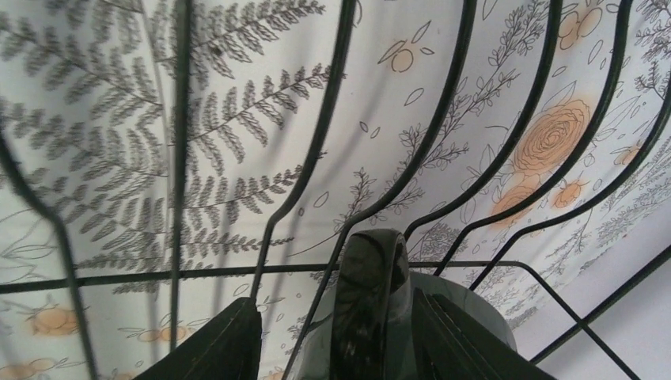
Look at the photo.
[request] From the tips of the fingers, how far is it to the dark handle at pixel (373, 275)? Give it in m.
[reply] 0.014 metres
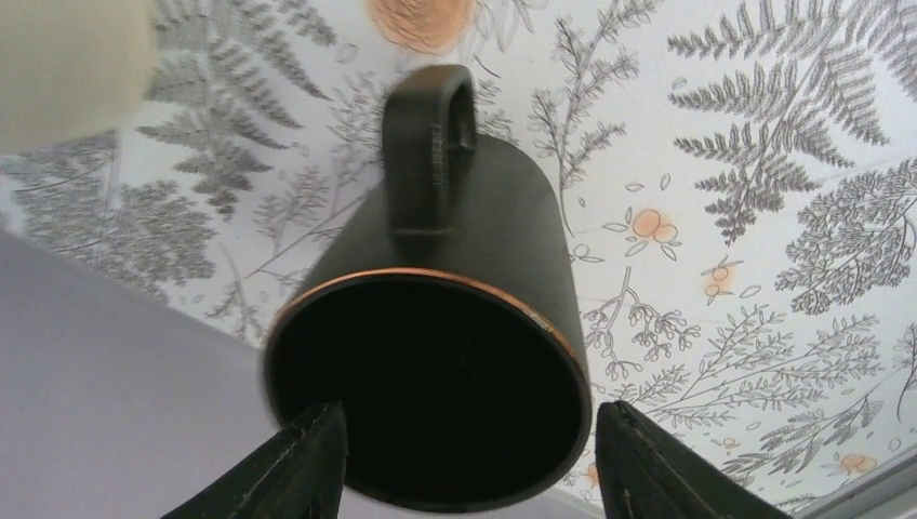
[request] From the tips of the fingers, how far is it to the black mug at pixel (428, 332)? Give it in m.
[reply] 0.083 metres
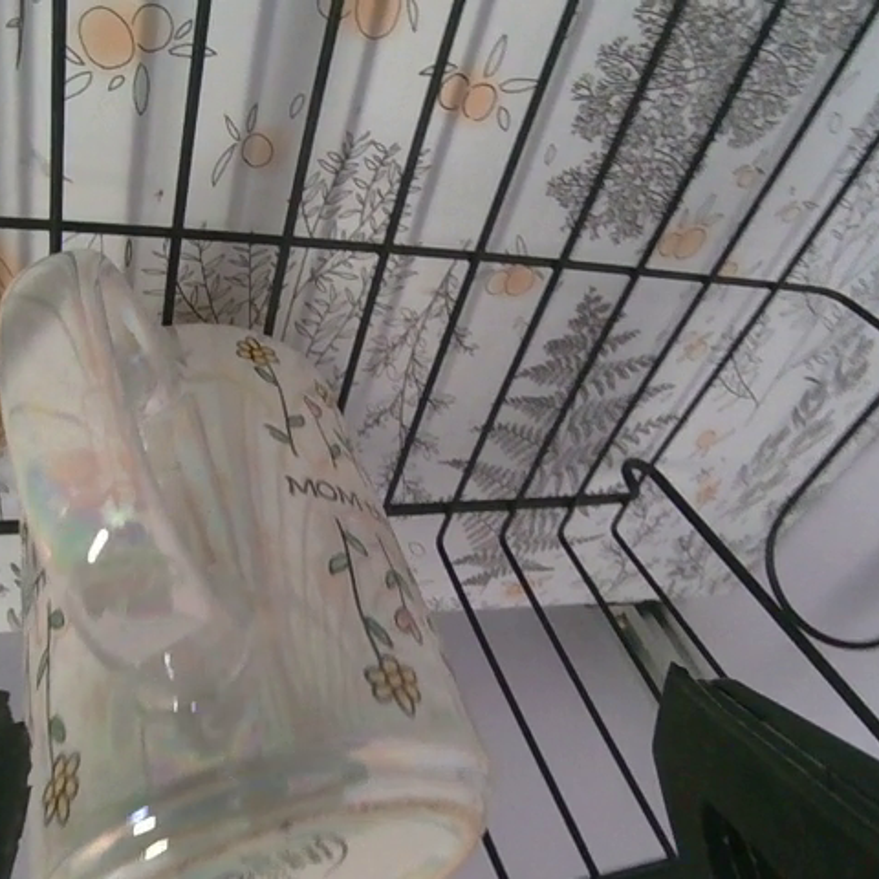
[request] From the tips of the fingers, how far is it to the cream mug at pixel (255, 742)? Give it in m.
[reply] 0.030 metres
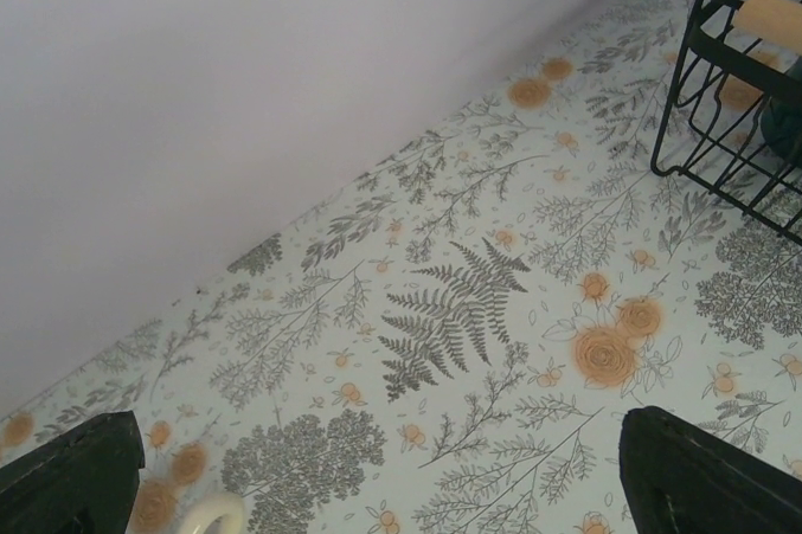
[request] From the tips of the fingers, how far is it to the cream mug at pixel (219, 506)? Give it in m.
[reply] 0.285 metres
